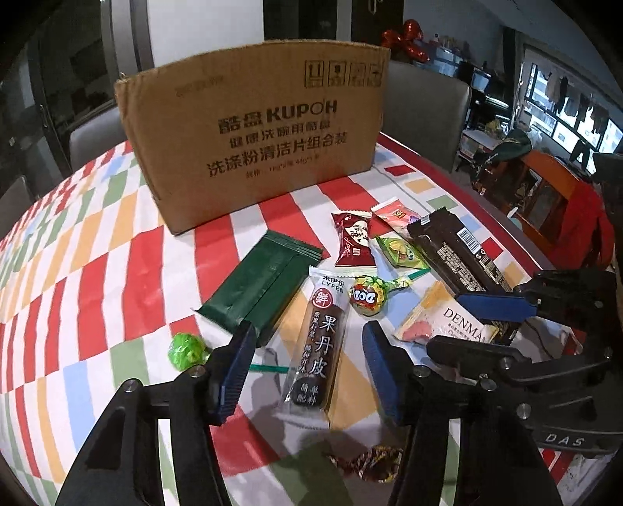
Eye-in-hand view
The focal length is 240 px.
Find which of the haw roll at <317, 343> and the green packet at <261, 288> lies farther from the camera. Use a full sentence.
Looking at the haw roll at <317, 343> and the green packet at <261, 288>, the one further back is the green packet.
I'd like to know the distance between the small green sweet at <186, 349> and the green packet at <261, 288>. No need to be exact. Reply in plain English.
Straight-line distance, the small green sweet at <186, 349> to the green packet at <261, 288>: 6 cm.
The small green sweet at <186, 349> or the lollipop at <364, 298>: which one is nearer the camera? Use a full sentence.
Looking at the small green sweet at <186, 349> and the lollipop at <364, 298>, the camera sits closer to the small green sweet.
